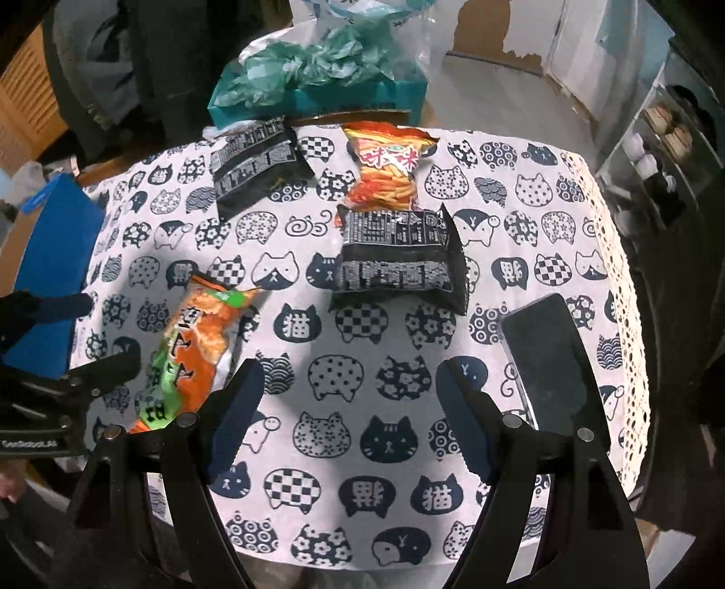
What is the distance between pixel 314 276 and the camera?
0.234 m

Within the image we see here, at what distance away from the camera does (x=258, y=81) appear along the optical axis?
270 millimetres

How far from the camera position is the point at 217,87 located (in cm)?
34.0

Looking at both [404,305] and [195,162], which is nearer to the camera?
[404,305]

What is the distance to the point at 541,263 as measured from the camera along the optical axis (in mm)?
213

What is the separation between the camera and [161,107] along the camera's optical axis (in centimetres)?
30.0

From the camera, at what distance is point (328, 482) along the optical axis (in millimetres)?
164

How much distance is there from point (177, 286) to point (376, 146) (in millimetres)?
219

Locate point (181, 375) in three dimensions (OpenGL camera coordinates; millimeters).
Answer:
(-113, -55, -156)

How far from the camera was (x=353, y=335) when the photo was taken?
215mm

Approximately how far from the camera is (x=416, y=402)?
0.191 metres

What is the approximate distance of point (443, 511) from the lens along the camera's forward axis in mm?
146

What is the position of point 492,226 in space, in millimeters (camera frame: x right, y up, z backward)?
(132, 62, -232)

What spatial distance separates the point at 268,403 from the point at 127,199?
320 mm

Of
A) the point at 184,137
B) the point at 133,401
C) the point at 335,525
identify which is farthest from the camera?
the point at 184,137

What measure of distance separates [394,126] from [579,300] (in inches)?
8.85

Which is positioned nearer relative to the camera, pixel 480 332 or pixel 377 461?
pixel 377 461

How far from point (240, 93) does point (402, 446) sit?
456 mm

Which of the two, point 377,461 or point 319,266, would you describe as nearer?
point 377,461

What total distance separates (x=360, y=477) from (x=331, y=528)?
0.045 m

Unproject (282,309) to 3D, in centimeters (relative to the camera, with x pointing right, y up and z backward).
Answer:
(-5.7, -1.4, -22.5)

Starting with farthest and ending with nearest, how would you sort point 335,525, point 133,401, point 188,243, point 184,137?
point 184,137 > point 188,243 > point 133,401 > point 335,525

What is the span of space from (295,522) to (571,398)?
0.758 feet
